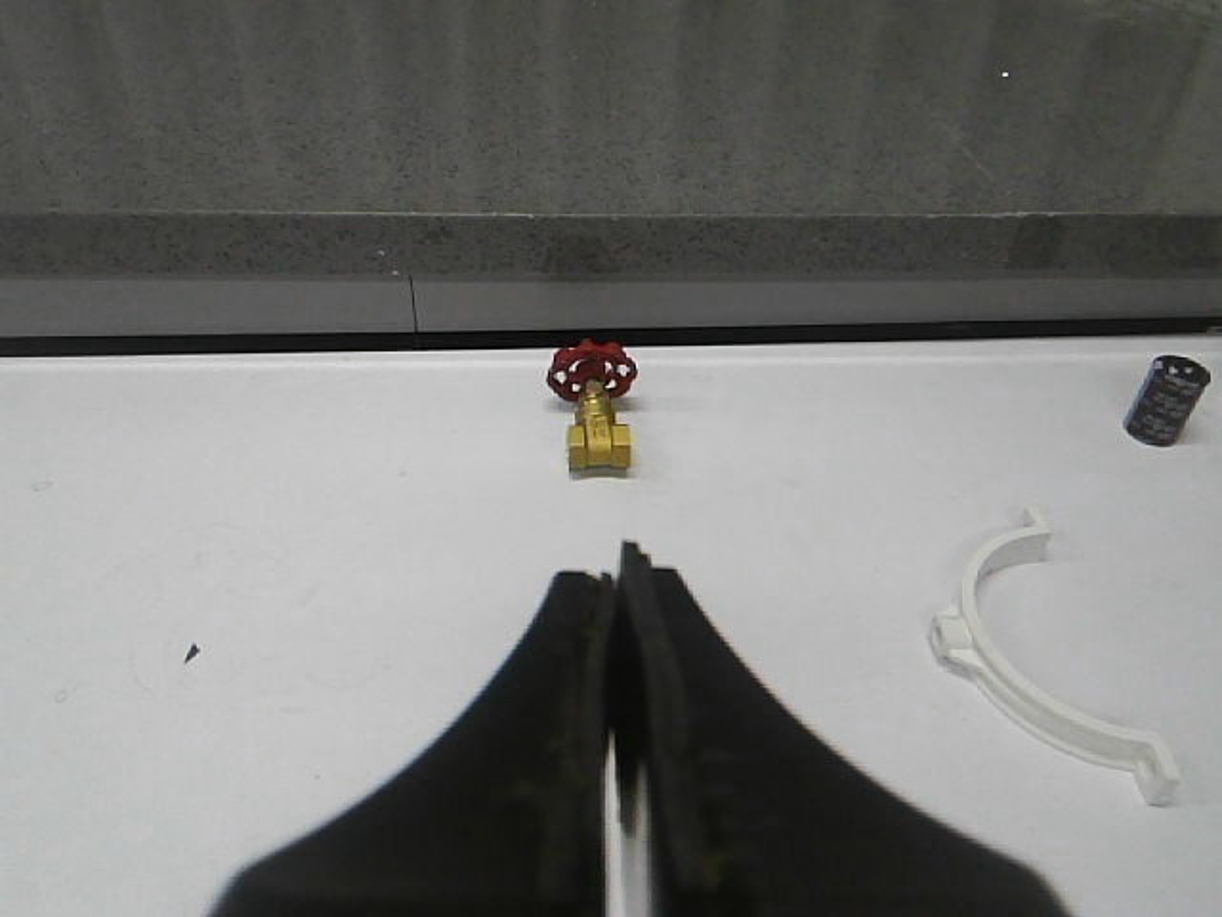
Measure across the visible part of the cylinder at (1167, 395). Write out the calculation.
Real size ≈ 5.3 cm
Edges: (1142, 442), (1188, 358)
Size in pixels = √((1188 - 1142)² + (442 - 358)²) = 96 px
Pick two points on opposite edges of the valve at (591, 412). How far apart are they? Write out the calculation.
Real size ≈ 7.1 cm
Edges: (591, 342), (591, 467)
Size in pixels = 467 - 342 = 125 px
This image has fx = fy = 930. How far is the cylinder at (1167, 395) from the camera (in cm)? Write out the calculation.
Distance from the camera = focal length · real size / size in pixels = 930 · 5.3 / 96 = 51.3 cm
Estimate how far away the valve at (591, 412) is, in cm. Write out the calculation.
Distance from the camera = focal length · real size / size in pixels = 930 · 7.1 / 125 = 52.8 cm
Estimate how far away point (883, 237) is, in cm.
56.0
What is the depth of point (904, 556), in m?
0.47
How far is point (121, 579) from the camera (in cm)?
44.1
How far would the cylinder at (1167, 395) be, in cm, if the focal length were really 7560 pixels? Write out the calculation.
Distance from the camera = focal length · real size / size in pixels = 7560 · 5.3 / 96 = 417.4 cm
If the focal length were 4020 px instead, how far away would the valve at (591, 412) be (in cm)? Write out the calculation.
Distance from the camera = focal length · real size / size in pixels = 4020 · 7.1 / 125 = 228.3 cm
